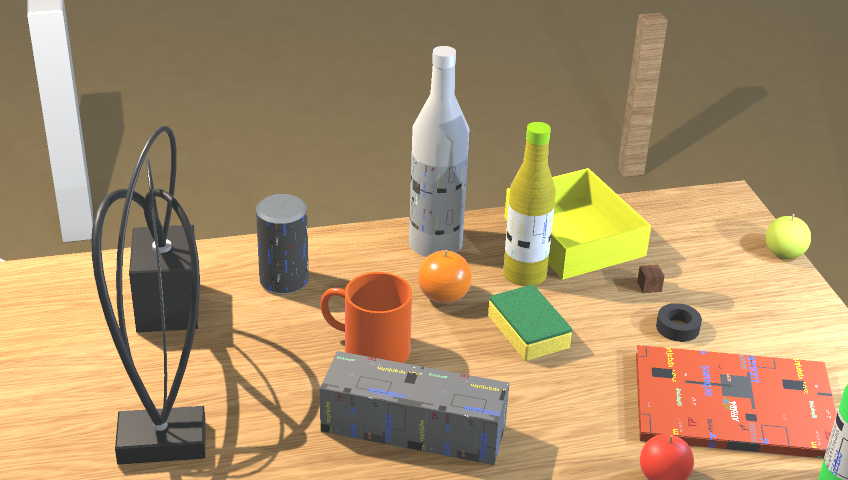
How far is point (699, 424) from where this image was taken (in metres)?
1.53

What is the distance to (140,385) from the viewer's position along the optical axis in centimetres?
144.8

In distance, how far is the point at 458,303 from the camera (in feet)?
5.68

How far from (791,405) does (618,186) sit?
2.18 m

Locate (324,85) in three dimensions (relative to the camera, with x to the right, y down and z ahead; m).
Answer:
(-0.317, -0.492, 4.147)

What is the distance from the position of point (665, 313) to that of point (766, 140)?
240.3 cm

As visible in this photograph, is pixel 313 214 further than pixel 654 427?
Yes

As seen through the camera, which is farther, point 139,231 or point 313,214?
point 313,214

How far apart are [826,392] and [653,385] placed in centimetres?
21.1

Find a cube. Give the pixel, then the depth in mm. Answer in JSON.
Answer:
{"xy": [650, 278], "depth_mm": 1749}

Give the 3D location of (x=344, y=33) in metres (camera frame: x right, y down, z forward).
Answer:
(-0.272, -0.706, 4.452)

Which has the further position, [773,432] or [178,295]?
[178,295]

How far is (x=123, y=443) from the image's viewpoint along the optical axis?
57.43 inches

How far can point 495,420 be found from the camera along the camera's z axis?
144.9 centimetres

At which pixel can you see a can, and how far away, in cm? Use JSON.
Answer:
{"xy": [282, 243], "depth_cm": 168.3}

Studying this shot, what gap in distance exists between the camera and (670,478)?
56.63 inches

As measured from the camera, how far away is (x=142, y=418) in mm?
1493

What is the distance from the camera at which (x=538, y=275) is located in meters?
1.76

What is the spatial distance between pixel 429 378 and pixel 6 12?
3462mm
